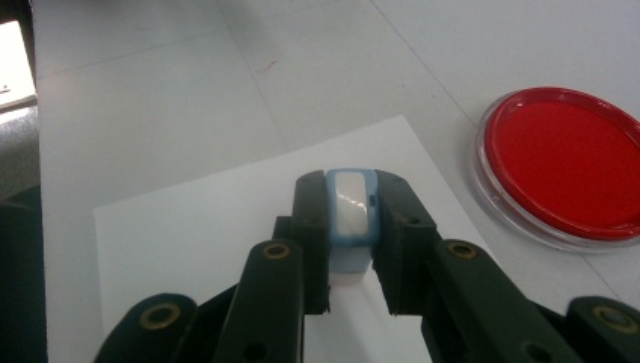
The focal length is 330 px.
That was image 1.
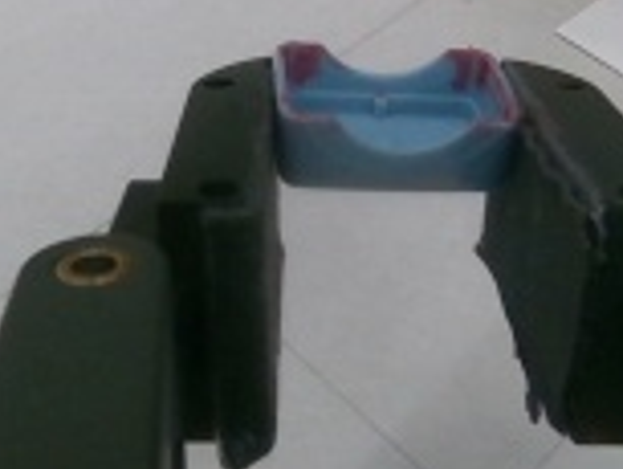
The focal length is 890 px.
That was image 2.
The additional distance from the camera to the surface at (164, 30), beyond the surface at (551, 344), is 13.4 cm.
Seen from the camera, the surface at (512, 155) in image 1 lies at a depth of 14.2 cm.
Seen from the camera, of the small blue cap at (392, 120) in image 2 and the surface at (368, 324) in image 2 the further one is the surface at (368, 324) in image 2.
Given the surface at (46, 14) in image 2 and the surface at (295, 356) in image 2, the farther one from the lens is the surface at (46, 14) in image 2.
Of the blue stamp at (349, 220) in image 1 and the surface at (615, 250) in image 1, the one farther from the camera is the surface at (615, 250) in image 1.
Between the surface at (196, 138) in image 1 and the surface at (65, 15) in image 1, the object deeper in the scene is the surface at (65, 15) in image 1.
